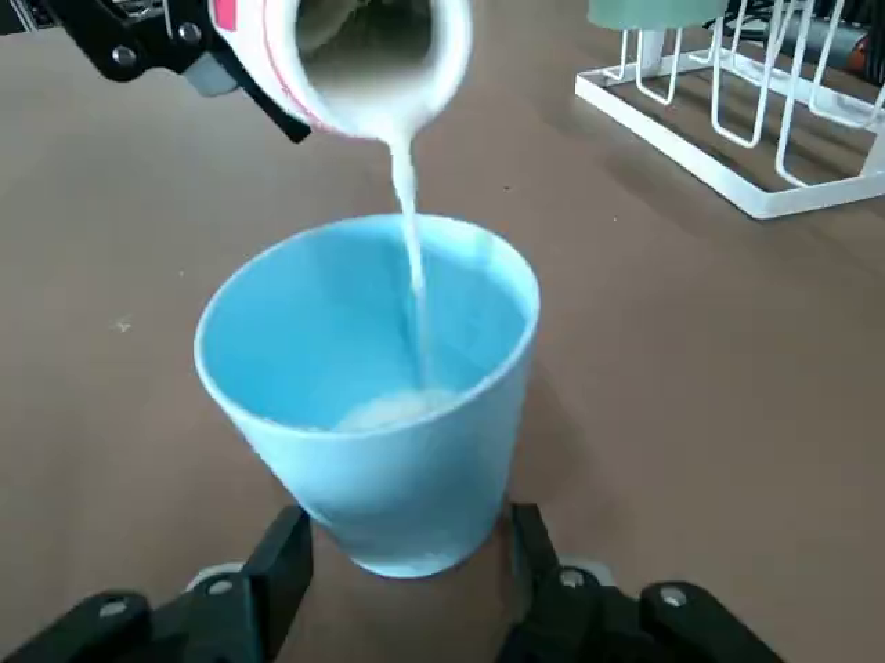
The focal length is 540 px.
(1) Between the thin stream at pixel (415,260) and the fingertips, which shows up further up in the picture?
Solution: The thin stream at pixel (415,260).
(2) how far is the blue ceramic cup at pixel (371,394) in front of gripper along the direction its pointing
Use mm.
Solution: 22 mm.
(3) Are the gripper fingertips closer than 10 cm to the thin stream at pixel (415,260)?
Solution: Yes.
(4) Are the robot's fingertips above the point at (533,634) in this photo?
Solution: Yes.
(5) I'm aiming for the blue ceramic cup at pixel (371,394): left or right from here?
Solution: Left.
